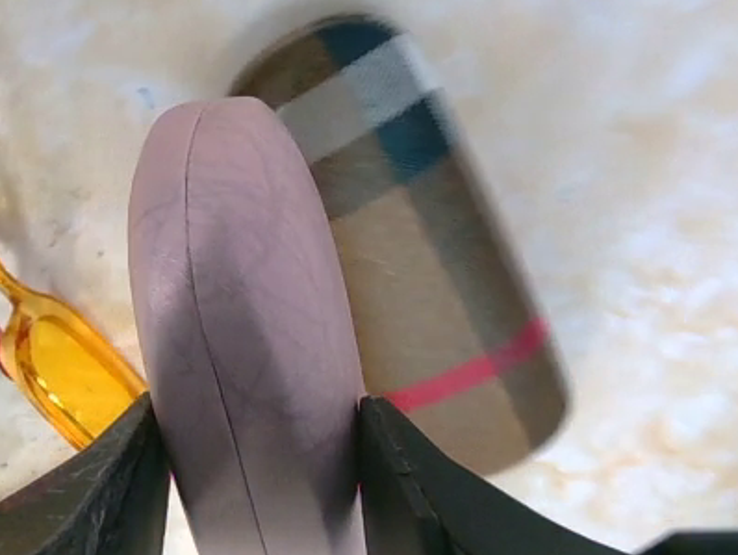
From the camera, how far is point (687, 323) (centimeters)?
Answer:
28.8
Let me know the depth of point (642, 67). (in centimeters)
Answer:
24.4
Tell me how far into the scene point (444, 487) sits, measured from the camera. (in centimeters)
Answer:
9.4
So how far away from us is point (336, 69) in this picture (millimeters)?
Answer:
186
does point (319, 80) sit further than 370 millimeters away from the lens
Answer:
No.
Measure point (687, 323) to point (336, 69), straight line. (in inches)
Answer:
7.0
